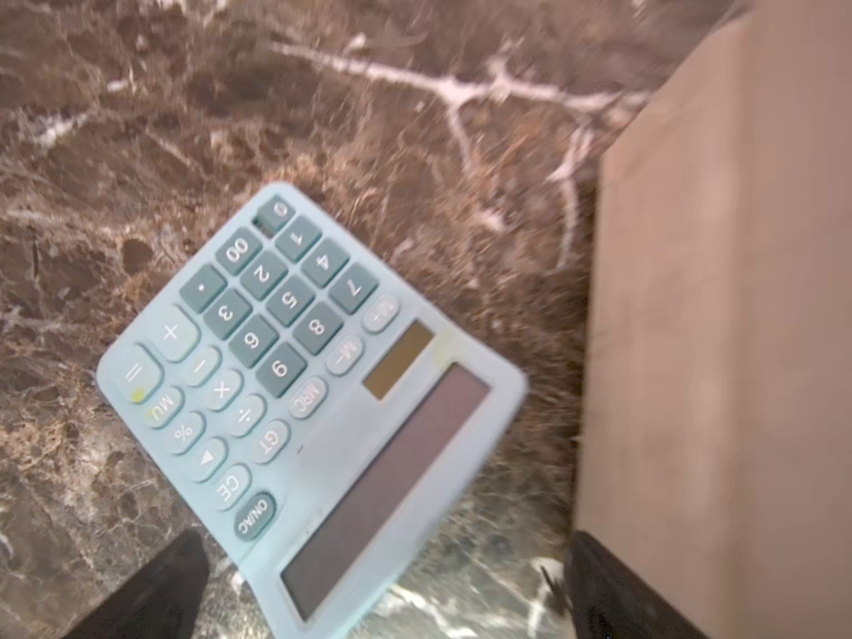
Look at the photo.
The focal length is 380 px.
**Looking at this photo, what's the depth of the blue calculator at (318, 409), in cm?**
14.1 cm.

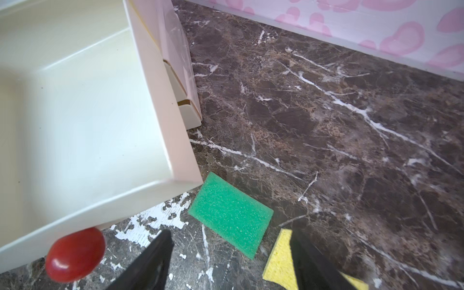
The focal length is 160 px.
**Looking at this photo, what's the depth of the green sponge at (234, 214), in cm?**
24.3 cm.

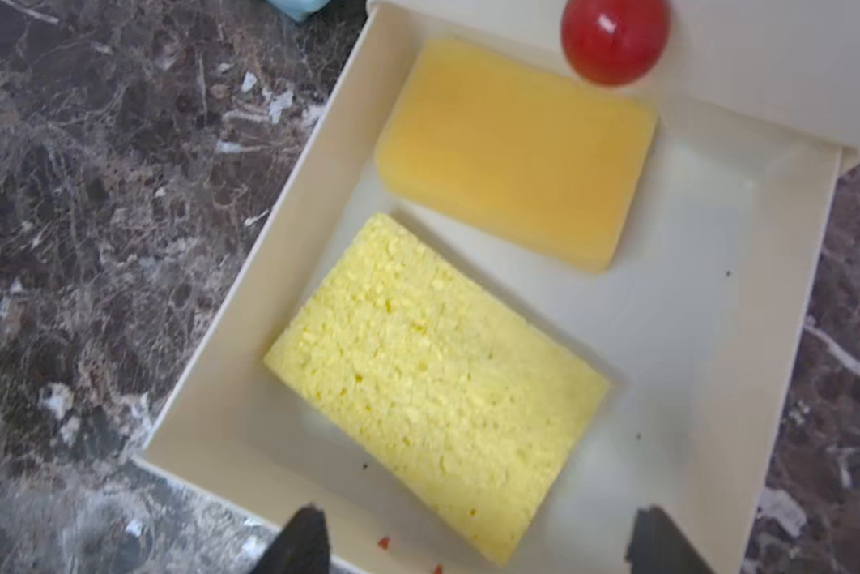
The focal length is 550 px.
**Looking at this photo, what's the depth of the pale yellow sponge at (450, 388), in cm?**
22.0 cm.

